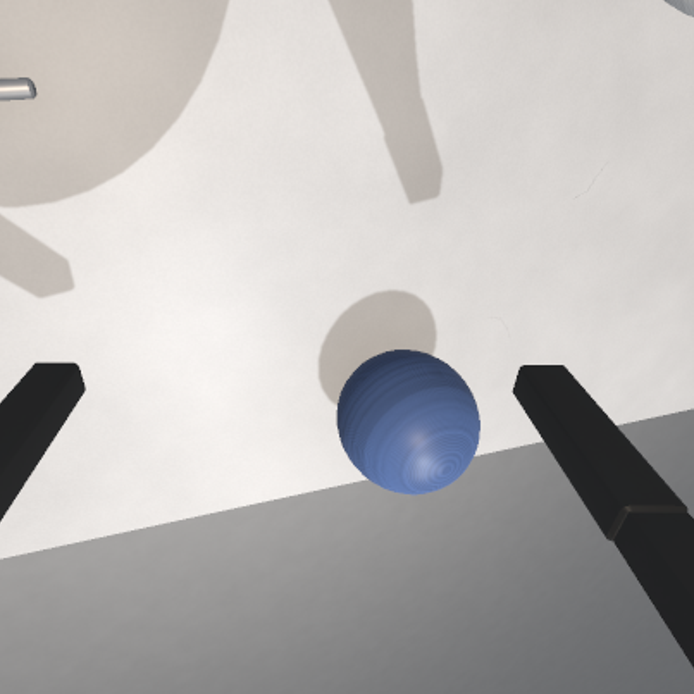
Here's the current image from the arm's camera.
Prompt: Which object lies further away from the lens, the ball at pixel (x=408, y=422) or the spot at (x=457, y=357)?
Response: the spot at (x=457, y=357)

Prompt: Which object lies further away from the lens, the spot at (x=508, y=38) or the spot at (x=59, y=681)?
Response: the spot at (x=59, y=681)

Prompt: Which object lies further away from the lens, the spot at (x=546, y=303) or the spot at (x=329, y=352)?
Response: the spot at (x=546, y=303)

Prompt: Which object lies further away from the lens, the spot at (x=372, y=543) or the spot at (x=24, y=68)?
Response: the spot at (x=372, y=543)

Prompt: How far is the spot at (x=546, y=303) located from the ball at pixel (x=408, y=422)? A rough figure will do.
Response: 87 mm

